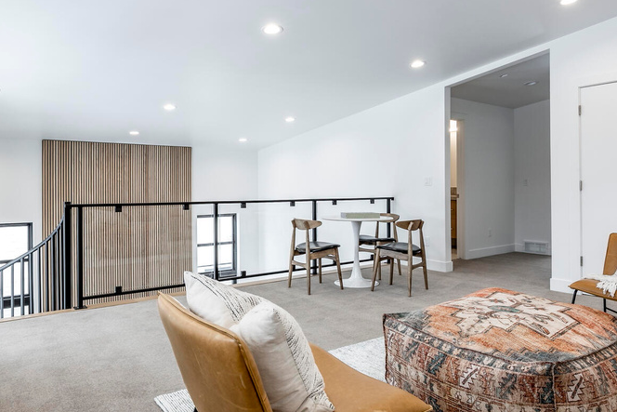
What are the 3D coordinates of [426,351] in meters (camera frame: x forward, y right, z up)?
(1.92, 0.50, -0.62)

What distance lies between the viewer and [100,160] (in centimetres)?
881

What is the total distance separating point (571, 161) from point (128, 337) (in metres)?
4.29

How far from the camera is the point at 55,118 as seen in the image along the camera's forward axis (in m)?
6.71

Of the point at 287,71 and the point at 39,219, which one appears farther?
the point at 39,219

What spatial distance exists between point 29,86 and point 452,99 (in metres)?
5.87

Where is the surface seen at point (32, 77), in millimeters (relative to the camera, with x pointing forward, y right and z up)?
(4765, -3047, 1423)

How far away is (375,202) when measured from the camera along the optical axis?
650cm

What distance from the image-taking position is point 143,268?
4972mm

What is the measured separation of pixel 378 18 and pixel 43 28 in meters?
2.80

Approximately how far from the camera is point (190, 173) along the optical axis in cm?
978

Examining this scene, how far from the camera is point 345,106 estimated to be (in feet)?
22.3

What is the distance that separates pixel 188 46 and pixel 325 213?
334cm

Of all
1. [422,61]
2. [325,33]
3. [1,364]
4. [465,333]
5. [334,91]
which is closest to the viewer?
[465,333]

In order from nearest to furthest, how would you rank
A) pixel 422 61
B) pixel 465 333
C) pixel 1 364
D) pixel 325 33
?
pixel 465 333
pixel 1 364
pixel 325 33
pixel 422 61

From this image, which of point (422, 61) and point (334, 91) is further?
point (334, 91)

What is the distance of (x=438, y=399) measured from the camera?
6.21 ft

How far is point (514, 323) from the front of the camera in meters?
1.98

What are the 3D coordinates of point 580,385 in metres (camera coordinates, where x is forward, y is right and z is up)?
(1.62, 0.98, -0.64)

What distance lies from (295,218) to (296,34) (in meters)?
2.23

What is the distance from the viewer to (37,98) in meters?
5.56

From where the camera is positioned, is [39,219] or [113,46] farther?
[39,219]

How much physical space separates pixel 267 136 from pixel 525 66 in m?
4.96
